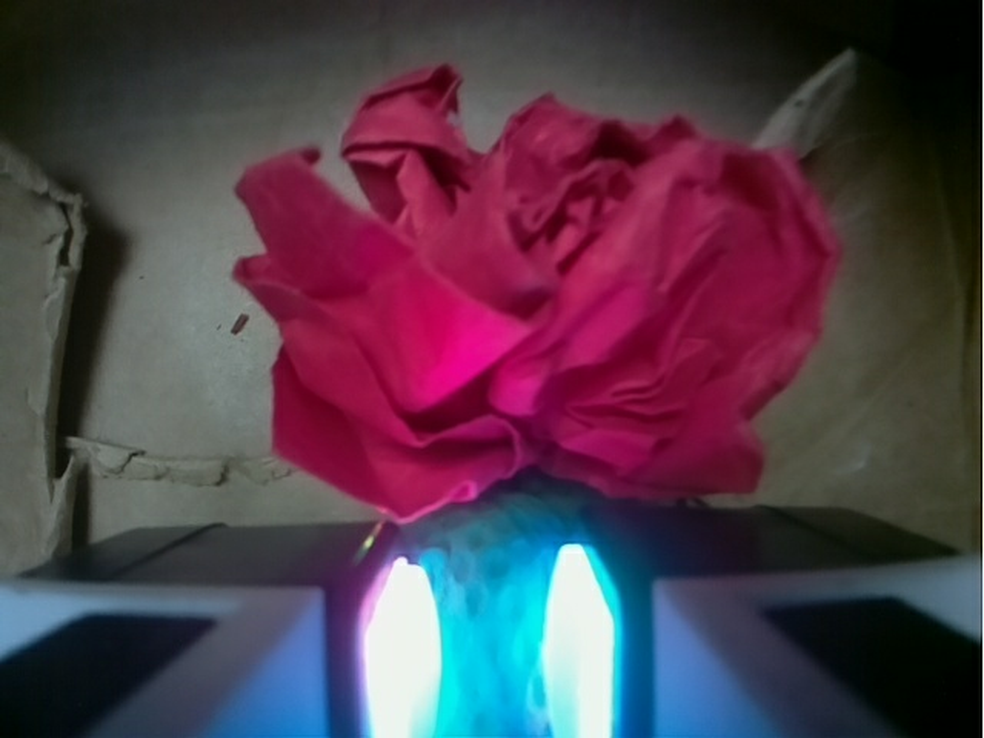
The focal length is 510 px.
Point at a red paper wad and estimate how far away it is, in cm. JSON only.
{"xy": [537, 291], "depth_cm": 3.7}
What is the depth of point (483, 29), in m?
0.082
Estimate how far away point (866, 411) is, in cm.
7.8
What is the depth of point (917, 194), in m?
0.075
